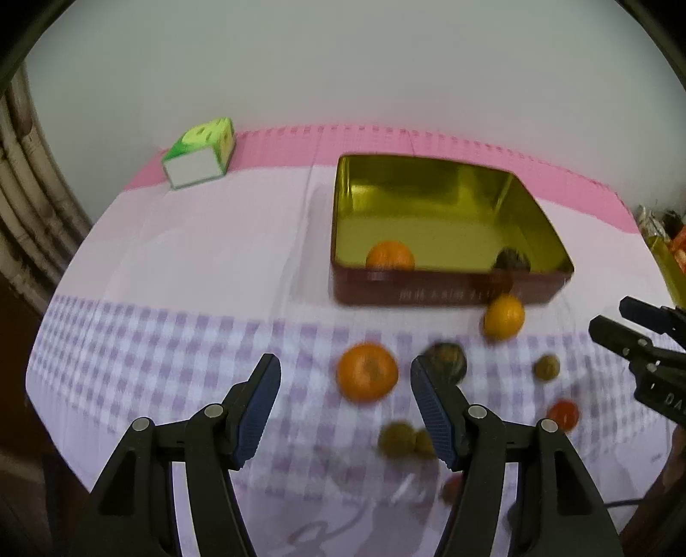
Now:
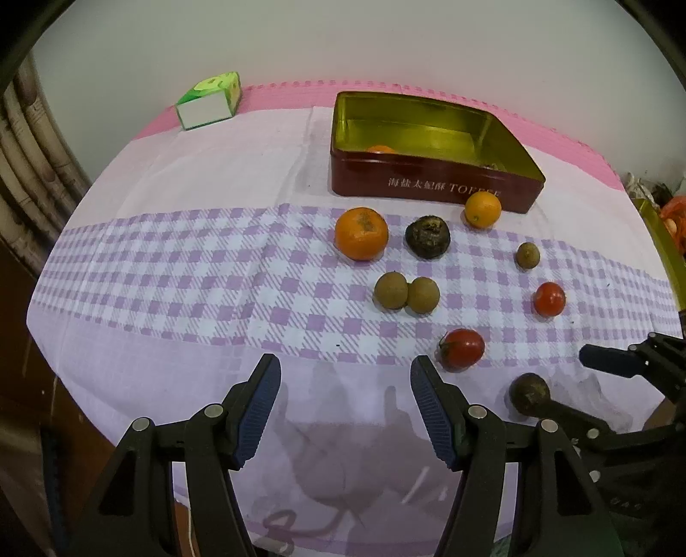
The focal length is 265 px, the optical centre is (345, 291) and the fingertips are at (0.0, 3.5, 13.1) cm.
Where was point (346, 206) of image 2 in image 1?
[349, 325]
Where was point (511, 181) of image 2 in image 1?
[537, 279]
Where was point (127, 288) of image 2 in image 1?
[120, 395]
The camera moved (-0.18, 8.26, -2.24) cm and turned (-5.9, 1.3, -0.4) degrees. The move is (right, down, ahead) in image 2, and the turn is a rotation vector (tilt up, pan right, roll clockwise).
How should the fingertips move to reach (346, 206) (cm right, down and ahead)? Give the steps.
Match in image 1: (349, 325)
Lens distortion: small
With the camera's turn undone = (349, 325) rotated by (5.9, -1.3, 0.4) degrees = (343, 298)
Shift in y = 298 - 206 = 92 px
Pixels from centre = 298 - 291 = 7 px
Depth = (focal length * move down - pixels from centre * move ahead) / shift = (265 * 8.26 - 7 * (-2.24)) / 92 = (2188.9 - (-15.68)) / 92 = 2204.58 / 92 = 24.0 cm
Right of the camera ≈ 0.1 cm
Down from the camera ≈ -8.0 cm
From the fingertips = (right, down, depth) - fingertips = (0.1, -8.0, 24.0) - (0.0, 3.5, 13.1) = (0.1, -11.5, 10.9) cm
Between the fingers? no
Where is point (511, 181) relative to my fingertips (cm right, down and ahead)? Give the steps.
Match in image 1: (537, 279)
Lens distortion: too large to triangulate
Depth by eye ≈ 21.1 cm
Right of the camera ≈ 16.7 cm
Down from the camera ≈ -11.1 cm
From the fingertips = (right, down, depth) - fingertips = (16.7, -11.1, 21.1) - (0.0, 3.5, 13.1) = (16.7, -14.6, 8.0) cm
Between the fingers? no
